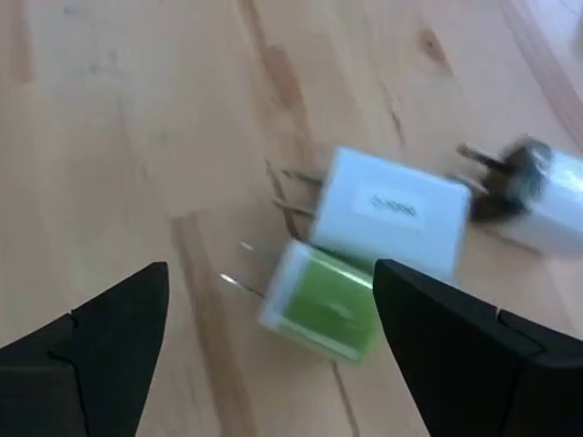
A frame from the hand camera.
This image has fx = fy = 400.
**Question:** If the image were flipped left-to-right, on which side of the round white plug would the green charger located at 326,301 be, right or left?
**Answer:** right

**Question:** If horizontal pixel positions are counted from the image's left edge, is the round white plug's value smaller or larger than the gripper's?
**Answer:** larger

